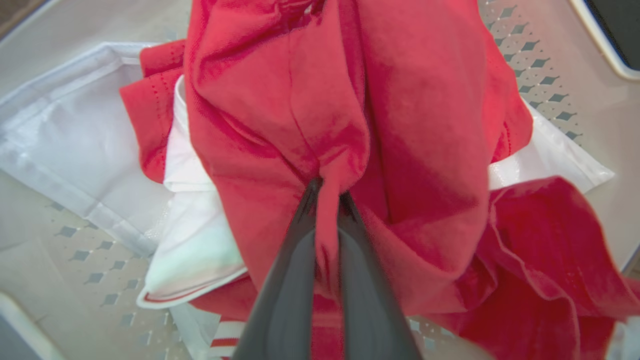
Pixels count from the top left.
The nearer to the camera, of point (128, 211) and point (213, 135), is point (213, 135).
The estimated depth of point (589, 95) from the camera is 13.4 centimetres.
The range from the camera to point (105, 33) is 9.7 centimetres.
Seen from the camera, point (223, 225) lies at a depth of 10.2 centimetres.
